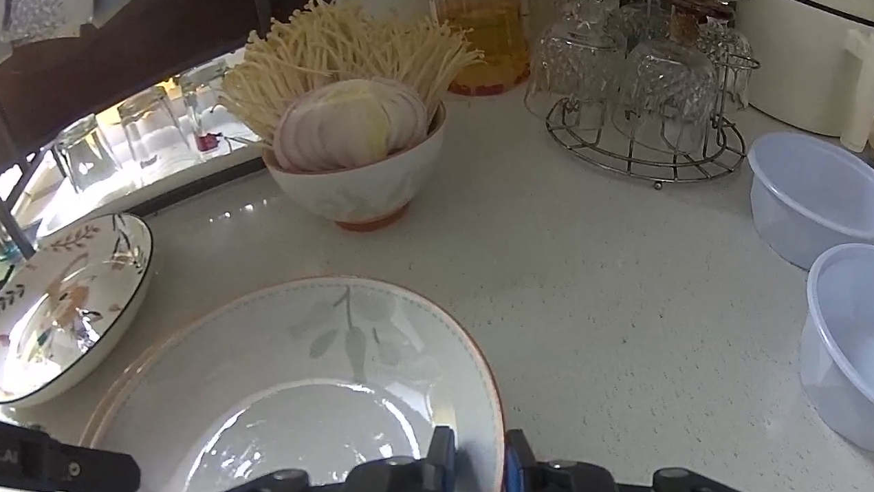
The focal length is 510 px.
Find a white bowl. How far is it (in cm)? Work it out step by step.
Location: (363, 198)
Edges: (289, 196), (436, 160)
Apparent size = √((436 − 289)² + (196 − 160)²) = 151 px
Real size ≈ 9.3 cm
Distance = focal length × real size / apparent size = 510 × 9.3 / 151 = 31.4 cm
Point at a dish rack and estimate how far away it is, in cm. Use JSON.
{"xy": [665, 164], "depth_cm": 35.2}
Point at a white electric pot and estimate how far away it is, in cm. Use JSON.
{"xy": [814, 21], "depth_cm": 31.9}
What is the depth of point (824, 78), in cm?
35.2
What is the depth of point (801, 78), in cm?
36.7
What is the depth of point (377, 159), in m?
0.275
